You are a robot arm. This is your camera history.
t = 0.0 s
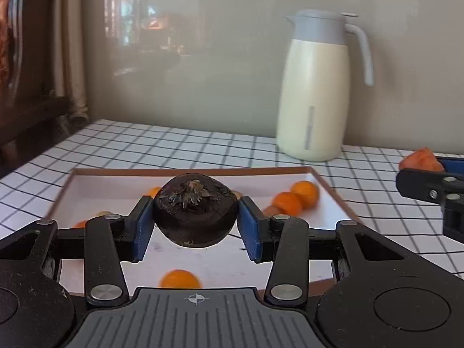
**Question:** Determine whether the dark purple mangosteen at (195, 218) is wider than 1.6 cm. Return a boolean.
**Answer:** True

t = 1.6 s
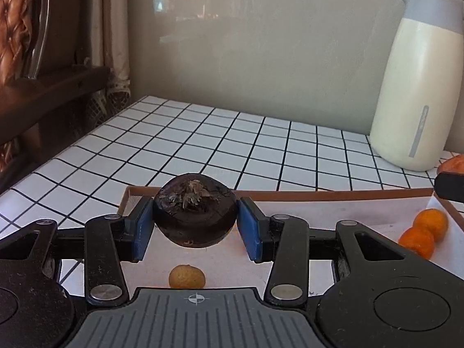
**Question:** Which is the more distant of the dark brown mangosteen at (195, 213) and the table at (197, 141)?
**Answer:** table

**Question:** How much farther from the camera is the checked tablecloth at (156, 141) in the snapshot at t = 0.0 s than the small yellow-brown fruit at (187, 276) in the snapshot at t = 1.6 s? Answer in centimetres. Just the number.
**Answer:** 42

